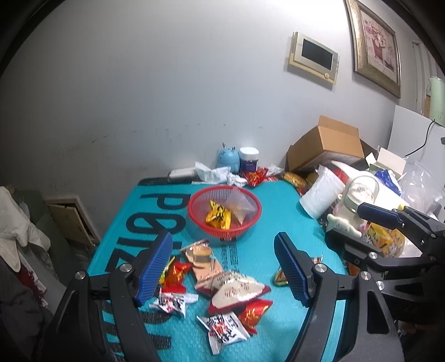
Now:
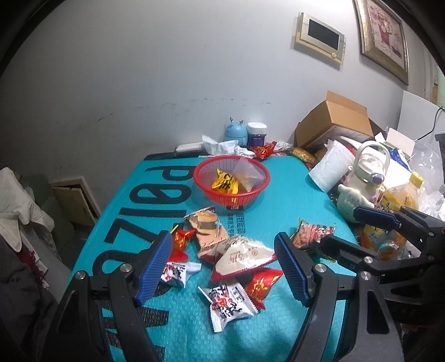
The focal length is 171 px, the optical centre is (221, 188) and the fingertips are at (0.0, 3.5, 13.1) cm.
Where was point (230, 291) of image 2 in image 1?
[225, 319]
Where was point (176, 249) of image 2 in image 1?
[174, 282]
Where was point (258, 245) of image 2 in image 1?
[249, 281]
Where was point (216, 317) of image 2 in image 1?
[214, 342]
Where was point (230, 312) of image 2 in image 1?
[225, 337]
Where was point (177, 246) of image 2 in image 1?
[175, 279]
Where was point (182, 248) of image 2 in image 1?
[180, 281]
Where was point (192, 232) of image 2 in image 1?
[189, 266]
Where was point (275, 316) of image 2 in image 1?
[266, 339]
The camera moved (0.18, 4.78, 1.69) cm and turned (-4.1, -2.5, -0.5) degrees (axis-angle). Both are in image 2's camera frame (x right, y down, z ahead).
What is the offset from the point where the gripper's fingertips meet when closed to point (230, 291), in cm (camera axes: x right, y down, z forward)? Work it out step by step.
Same point in image 1: (225, 319)
Lens distortion: too large to triangulate
Depth by eye ≈ 21.3 cm
Right of the camera ≈ 1.3 cm
Down from the camera ≈ 14.8 cm
From the fingertips = (right, down, depth) − fingertips = (1.3, 14.8, 21.3) − (0.0, 3.5, 13.1) = (1.3, 11.3, 8.2) cm
Between the fingers? no
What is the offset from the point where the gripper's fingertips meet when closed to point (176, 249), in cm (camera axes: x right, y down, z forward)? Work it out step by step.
Same point in image 1: (174, 282)
Lens distortion: too large to triangulate
Depth by eye ≈ 26.8 cm
Right of the camera ≈ -7.6 cm
Down from the camera ≈ 10.3 cm
From the fingertips = (right, down, depth) − fingertips = (-7.6, 10.3, 26.8) − (0.0, 3.5, 13.1) = (-7.6, 6.8, 13.7) cm
Between the fingers? no
